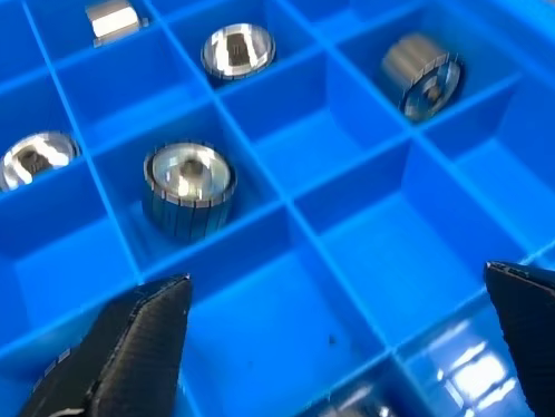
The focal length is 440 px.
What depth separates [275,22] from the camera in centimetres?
20.2

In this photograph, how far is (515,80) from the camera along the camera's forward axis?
157 mm

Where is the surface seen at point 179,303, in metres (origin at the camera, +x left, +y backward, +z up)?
(0.021, -0.095, -0.021)

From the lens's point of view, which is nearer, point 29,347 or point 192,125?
point 29,347

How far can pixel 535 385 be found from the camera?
0.08 meters

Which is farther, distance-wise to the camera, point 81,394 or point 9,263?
point 9,263

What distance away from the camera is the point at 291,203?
0.15 m

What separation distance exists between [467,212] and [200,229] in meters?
0.09

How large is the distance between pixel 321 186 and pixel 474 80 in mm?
84

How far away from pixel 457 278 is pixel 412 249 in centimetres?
1.9

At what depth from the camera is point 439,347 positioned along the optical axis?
14.0cm

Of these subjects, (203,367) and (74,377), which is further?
(203,367)

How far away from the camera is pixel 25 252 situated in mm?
174

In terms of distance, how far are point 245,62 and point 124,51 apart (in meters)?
0.05

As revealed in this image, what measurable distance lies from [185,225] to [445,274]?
97 mm

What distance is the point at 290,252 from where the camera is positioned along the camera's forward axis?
6.50 inches

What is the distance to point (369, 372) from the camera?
0.12m

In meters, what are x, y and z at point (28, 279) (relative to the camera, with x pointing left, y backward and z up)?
(0.096, -0.172, -0.027)

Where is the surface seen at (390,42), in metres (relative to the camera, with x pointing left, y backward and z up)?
(-0.049, -0.190, 0.071)

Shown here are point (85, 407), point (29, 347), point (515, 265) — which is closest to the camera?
point (85, 407)

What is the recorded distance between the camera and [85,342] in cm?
7.0

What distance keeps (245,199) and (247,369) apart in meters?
0.07

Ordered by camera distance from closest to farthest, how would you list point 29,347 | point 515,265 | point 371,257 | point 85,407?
point 85,407 < point 515,265 < point 29,347 < point 371,257
